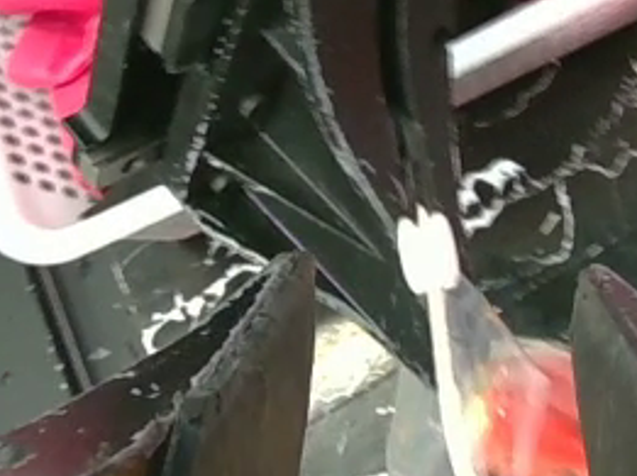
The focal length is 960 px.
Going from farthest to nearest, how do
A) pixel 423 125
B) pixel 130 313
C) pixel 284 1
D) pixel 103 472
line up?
pixel 130 313, pixel 423 125, pixel 284 1, pixel 103 472

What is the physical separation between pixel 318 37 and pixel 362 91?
0.018 meters

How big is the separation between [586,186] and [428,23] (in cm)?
26.2

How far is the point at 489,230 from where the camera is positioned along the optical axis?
44.8 cm

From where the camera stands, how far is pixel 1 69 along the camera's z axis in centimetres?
46.0

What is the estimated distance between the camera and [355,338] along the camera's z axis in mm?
454

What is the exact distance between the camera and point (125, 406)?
0.093m

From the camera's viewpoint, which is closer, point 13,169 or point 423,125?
point 423,125

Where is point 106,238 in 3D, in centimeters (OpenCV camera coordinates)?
(-8.2, -0.1, 39.3)

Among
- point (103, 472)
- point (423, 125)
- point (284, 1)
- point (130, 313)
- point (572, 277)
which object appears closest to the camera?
point (103, 472)

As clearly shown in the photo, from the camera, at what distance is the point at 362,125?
19.6 cm

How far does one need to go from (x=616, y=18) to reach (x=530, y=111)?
6.1cm

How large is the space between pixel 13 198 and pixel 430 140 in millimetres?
259

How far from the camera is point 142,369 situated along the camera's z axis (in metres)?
0.104

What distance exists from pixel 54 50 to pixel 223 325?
389mm

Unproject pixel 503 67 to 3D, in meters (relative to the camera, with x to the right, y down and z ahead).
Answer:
(0.084, -0.077, 0.422)

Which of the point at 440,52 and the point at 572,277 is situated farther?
the point at 572,277

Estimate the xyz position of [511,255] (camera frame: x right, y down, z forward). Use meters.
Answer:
(0.090, 0.008, 0.441)

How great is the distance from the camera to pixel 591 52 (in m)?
0.458

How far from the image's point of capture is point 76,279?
521mm

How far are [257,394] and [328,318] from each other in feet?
1.164

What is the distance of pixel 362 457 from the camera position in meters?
0.436

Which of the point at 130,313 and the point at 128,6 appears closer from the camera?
the point at 128,6
